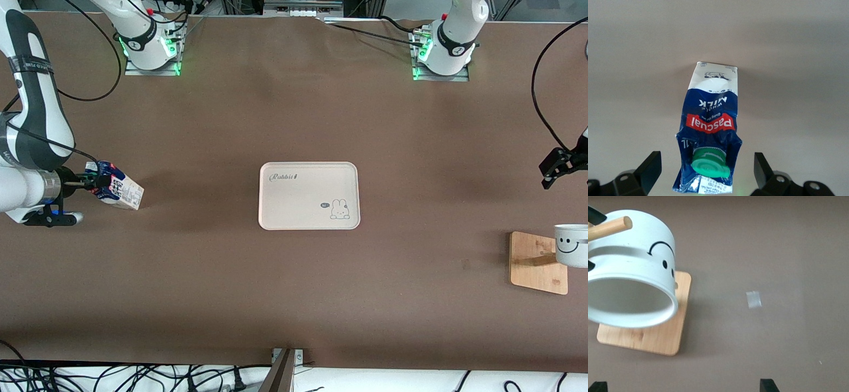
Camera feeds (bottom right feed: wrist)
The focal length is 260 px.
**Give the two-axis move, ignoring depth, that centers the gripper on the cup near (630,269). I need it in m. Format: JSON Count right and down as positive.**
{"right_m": -0.047, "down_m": -0.074}

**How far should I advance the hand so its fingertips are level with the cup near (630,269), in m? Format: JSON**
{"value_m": 0.049}

